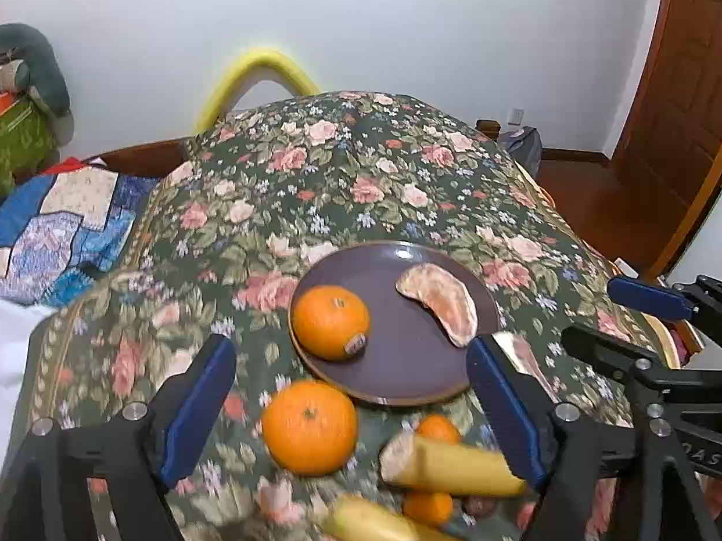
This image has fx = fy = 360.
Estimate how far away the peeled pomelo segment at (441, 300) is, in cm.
35.1
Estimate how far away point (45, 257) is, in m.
0.56
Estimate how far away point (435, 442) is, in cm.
18.9
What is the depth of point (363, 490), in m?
0.21
